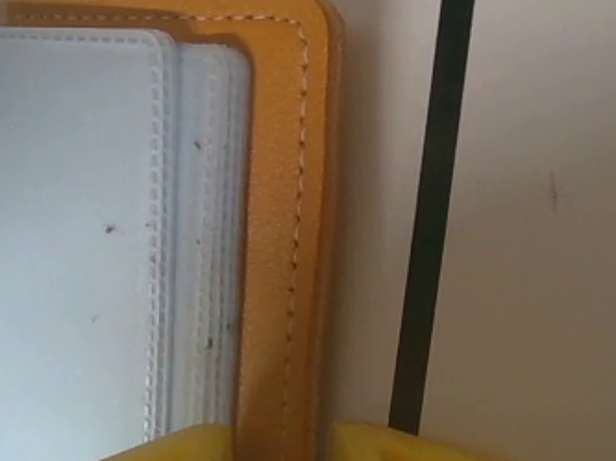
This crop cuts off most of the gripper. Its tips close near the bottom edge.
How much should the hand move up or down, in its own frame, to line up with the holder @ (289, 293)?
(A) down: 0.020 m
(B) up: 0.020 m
B

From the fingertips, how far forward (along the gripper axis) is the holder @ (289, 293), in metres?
0.007 m.

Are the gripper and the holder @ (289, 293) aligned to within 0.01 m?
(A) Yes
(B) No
B

